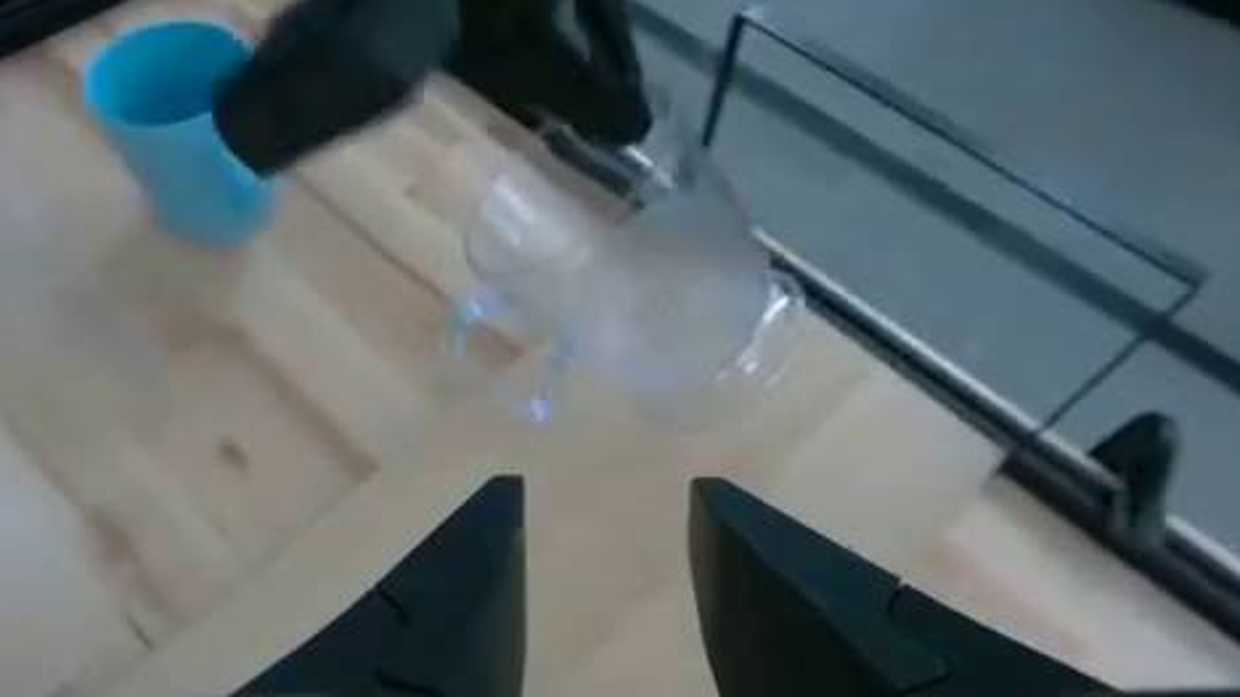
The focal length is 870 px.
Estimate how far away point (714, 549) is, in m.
0.096
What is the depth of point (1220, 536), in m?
1.386
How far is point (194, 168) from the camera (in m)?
0.457
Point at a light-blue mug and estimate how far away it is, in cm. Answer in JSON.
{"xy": [160, 72], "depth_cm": 48.5}
